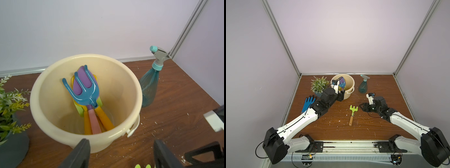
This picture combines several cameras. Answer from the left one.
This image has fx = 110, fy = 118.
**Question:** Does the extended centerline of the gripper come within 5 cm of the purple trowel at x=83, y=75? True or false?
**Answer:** False

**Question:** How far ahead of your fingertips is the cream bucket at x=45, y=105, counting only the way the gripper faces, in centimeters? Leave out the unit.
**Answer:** 9.6

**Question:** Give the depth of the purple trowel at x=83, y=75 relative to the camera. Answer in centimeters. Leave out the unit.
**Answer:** 29.2

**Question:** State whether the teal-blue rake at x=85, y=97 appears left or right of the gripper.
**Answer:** left

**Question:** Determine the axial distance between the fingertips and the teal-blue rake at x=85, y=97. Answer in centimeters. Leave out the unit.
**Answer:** 17.3

